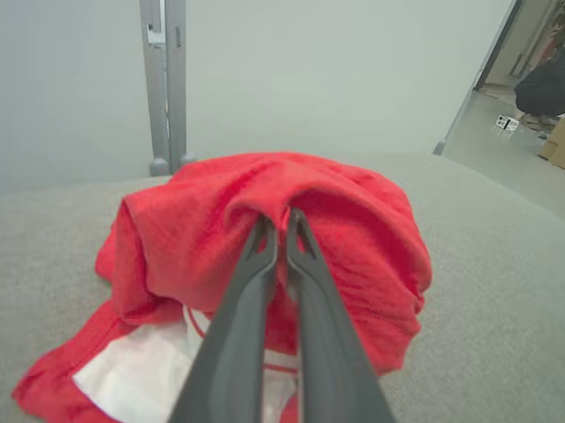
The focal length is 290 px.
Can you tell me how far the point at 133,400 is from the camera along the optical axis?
0.15 m

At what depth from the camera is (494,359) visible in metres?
0.23

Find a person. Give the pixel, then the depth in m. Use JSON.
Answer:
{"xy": [560, 81], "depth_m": 2.402}

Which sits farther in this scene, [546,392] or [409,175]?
[409,175]

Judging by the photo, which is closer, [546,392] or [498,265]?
[546,392]

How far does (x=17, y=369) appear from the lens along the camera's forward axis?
0.16m

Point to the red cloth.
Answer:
(355, 258)

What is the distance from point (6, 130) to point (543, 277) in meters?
0.82

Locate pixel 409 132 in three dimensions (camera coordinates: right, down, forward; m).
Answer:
(0.436, -0.273, 0.989)

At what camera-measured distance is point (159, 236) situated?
0.432ft

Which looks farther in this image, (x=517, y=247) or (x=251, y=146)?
(x=251, y=146)

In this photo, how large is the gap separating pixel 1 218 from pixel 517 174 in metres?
2.44

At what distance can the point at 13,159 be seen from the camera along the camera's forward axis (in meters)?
0.49

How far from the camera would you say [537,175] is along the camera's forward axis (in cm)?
191.7

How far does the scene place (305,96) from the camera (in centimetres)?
71.4

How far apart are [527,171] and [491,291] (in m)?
2.25

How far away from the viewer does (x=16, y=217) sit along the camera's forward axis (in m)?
0.25

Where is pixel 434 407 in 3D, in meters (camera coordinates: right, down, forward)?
(0.099, 0.129, 0.190)

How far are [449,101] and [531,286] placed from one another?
2.860 ft
